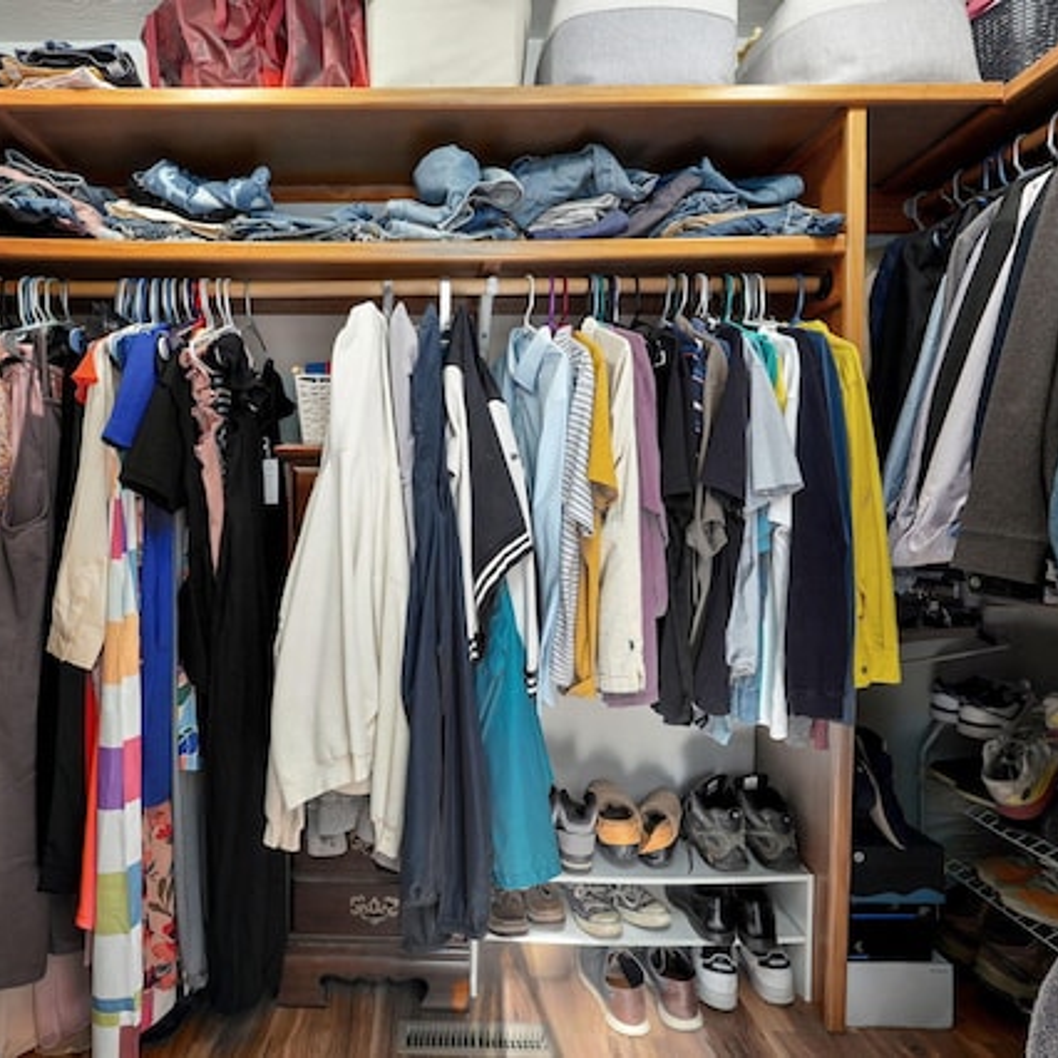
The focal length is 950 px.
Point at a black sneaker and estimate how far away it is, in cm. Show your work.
Position in the image: (768, 825)
Endpoints: (748, 776), (786, 870)
Apparent size = √((786 - 748)² + (870 - 776)²) = 101 px
Actual size ≈ 20.5 cm
Distance = focal length × actual size / apparent size = 950 × 20.5 / 101 = 192.8 cm
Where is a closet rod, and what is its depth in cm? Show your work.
Position in the image: (463, 289)
Endpoints: (1, 289), (828, 289)
Apparent size = 828 - 1 = 827 px
Actual size ≈ 159.5 cm
Distance = focal length × actual size / apparent size = 950 × 159.5 / 827 = 183.2 cm
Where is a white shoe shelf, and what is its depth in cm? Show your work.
Position in the image: (681, 930)
Endpoints: (473, 942), (813, 905)
Apparent size = √((813 - 473)² + (942 - 905)²) = 342 px
Actual size ≈ 68.4 cm
Distance = focal length × actual size / apparent size = 950 × 68.4 / 342 = 190.0 cm
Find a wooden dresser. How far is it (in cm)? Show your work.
Position in the image: (351, 882)
Endpoints: (281, 445), (366, 977)
Apparent size = √((366 - 281)² + (977 - 445)²) = 539 px
Actual size ≈ 105.4 cm
Distance = focal length × actual size / apparent size = 950 × 105.4 / 539 = 185.8 cm
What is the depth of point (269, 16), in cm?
184.0
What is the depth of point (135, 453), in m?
1.542
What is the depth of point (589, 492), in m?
1.583
